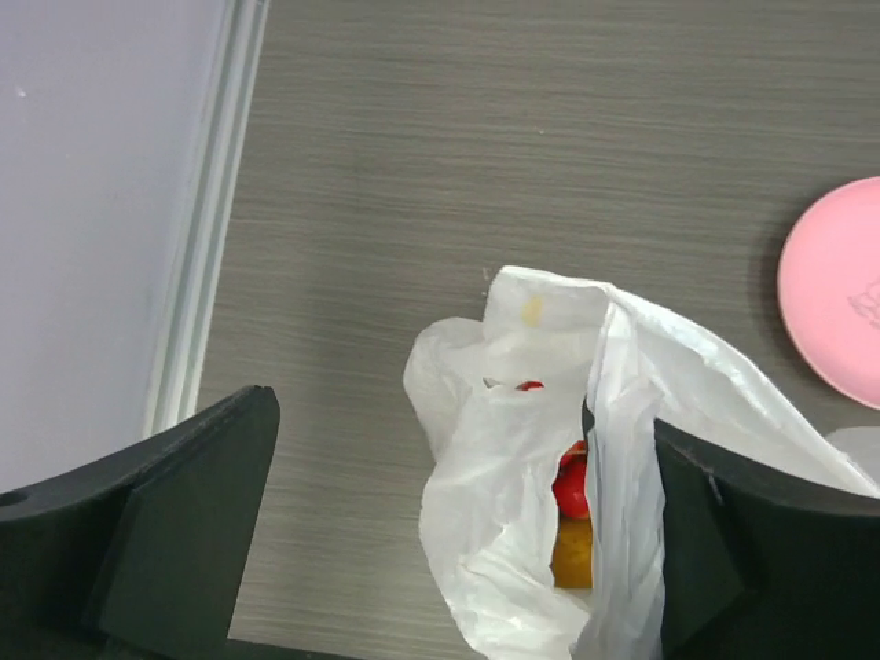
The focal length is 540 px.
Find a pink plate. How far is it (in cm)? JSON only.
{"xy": [829, 264], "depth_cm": 45.4}
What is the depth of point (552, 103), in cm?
49.8
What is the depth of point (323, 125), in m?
0.507
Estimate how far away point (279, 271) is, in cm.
48.8
